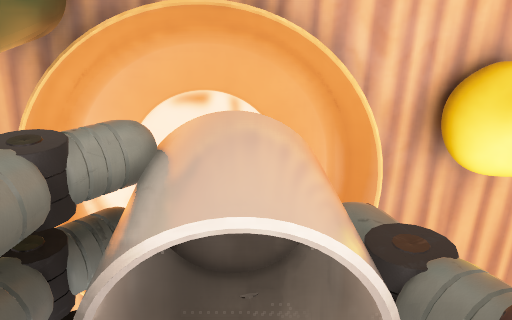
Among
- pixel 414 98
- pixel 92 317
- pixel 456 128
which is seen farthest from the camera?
pixel 414 98

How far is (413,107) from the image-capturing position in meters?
0.399

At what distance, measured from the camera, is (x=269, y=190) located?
0.393 ft

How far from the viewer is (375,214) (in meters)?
0.188

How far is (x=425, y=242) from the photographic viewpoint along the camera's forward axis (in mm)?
166

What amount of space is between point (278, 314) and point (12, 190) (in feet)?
0.343

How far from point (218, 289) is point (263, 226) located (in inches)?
4.24

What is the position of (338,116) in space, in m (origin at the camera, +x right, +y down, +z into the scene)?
(0.062, -0.033, 0.366)

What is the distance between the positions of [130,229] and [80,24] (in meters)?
0.284

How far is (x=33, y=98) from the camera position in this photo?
1.031 ft

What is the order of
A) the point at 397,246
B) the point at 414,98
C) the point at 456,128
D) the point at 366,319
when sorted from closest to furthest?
the point at 366,319
the point at 397,246
the point at 456,128
the point at 414,98

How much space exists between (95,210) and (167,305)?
0.769 ft

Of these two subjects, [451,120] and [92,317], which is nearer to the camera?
[92,317]

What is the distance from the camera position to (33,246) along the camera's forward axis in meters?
0.162

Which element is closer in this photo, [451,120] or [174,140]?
[174,140]

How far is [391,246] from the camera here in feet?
0.537

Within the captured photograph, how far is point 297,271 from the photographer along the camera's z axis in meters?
0.198

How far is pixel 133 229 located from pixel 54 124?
0.261m

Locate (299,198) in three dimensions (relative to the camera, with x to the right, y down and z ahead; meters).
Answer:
(0.011, 0.010, 0.121)

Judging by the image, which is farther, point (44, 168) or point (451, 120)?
point (451, 120)

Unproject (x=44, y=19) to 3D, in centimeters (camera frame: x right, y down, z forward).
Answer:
(-13.6, -9.0, 31.1)

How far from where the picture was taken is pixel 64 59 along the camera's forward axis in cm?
30.8

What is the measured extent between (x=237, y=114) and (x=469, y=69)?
0.915 ft
